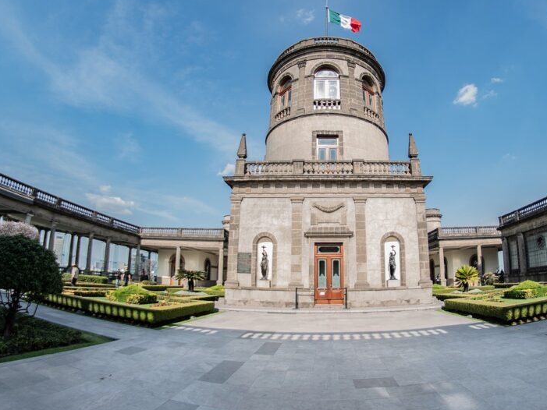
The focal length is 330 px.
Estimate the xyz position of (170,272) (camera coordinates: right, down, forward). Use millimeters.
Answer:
(-12851, 8727, 44487)

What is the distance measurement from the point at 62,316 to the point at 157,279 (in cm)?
3311

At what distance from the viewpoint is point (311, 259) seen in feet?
65.4

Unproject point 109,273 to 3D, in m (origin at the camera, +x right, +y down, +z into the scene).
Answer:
(-18.14, 7.77, 40.20)

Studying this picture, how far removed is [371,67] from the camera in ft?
84.3

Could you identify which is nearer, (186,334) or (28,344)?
(28,344)

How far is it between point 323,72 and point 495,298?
19.3 m

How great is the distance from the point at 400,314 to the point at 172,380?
1215 cm

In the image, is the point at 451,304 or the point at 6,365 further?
the point at 451,304

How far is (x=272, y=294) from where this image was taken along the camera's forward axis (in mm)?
19578

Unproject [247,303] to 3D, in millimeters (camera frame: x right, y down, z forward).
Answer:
(-1377, 5879, 19783)

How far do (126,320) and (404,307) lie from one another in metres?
13.9

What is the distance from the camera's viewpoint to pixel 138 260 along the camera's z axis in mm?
43261

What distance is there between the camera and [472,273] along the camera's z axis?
21.0m

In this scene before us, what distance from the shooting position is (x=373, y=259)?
1939 cm

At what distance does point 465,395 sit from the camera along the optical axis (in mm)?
5186

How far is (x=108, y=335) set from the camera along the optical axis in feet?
36.9

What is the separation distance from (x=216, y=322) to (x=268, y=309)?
510 centimetres

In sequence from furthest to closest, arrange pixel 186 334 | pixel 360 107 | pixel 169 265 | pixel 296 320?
1. pixel 169 265
2. pixel 360 107
3. pixel 296 320
4. pixel 186 334

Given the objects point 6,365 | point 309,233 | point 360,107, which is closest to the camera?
point 6,365

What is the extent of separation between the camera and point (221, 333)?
11581 millimetres

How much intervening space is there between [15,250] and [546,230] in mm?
32606

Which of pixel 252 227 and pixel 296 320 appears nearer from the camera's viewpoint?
pixel 296 320
